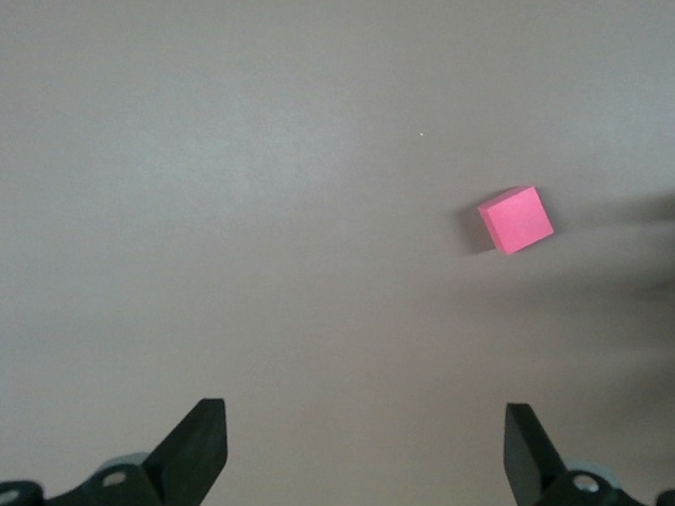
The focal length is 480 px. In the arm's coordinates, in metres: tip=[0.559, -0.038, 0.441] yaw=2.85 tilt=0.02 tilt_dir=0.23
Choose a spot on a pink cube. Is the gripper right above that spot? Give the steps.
Pink cube: at (515, 219)
Where the gripper would land: (395, 264)
Error right in the picture ≈ 0.139 m
Error up in the picture ≈ 0.056 m
Picture right, in the arm's axes = (cos(yaw), sin(yaw)) = (cos(2.85), sin(2.85)) = (-0.958, 0.287)
Picture up, in the arm's axes = (-sin(yaw), cos(yaw)) = (-0.287, -0.958)
Move = error right × picture right + error up × picture up = 0.139 × (-0.958, 0.287) + 0.056 × (-0.287, -0.958) = (-0.149, -0.014) m
New position = tip + move = (0.559, -0.038) + (-0.149, -0.014) = (0.410, -0.052) m
Distance to move = √((-0.149)² + (-0.014)²) = 0.150 m
Lined up (within 0.02 m)? 0.150 ≥ 0.02, so no
